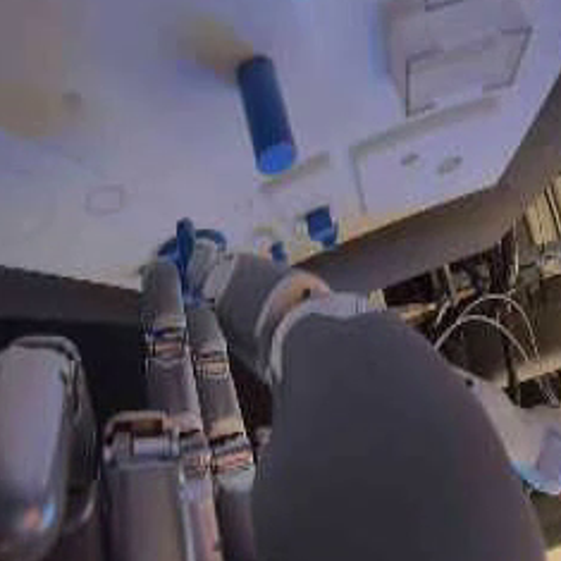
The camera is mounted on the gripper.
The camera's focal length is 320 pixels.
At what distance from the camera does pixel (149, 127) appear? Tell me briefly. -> Somewhere near 14.8 centimetres.
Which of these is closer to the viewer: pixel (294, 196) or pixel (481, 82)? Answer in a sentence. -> It looks like pixel (481, 82) is nearer.
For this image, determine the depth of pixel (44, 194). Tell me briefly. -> Looks like 15.5 centimetres.
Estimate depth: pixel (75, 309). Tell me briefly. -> Maybe 33.4 centimetres.
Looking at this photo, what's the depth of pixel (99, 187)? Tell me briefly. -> Maybe 17.0 centimetres.
